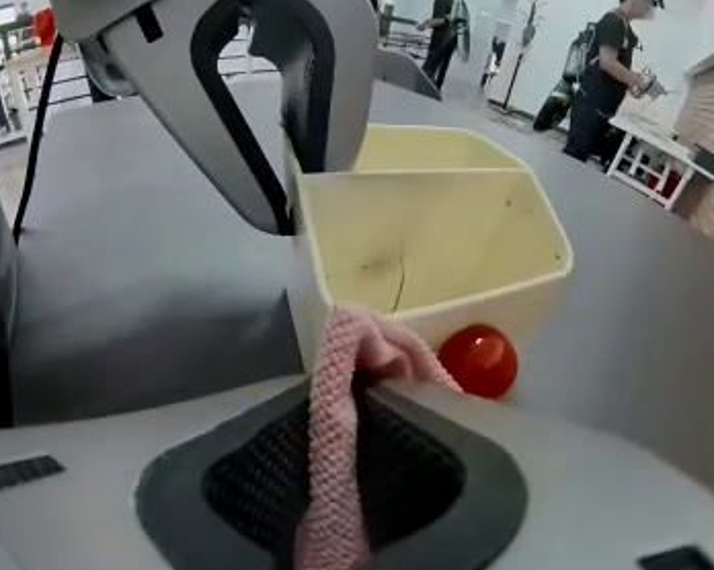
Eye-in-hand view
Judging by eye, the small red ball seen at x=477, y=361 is 0.133 meters from the camera.
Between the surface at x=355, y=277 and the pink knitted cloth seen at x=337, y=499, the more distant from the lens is the surface at x=355, y=277.
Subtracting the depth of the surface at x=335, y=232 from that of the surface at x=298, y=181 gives -0.027 meters.
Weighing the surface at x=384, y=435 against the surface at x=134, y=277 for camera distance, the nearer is the surface at x=384, y=435.
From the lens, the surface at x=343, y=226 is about 0.134 meters away.
